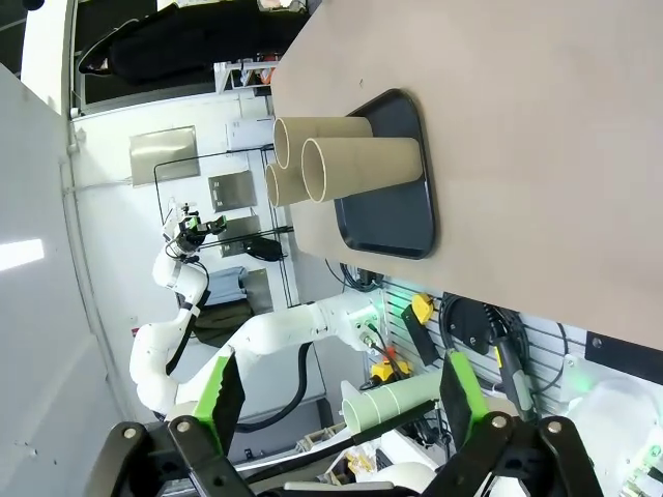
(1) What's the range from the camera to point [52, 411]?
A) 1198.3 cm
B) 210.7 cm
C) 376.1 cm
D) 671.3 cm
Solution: B
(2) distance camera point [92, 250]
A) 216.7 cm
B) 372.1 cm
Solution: B
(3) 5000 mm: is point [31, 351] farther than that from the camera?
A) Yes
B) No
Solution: B
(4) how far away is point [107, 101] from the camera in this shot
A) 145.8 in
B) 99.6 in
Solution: A
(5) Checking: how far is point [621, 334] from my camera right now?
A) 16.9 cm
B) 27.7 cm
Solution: B
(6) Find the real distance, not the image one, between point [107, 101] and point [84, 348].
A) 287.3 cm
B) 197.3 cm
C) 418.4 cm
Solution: A
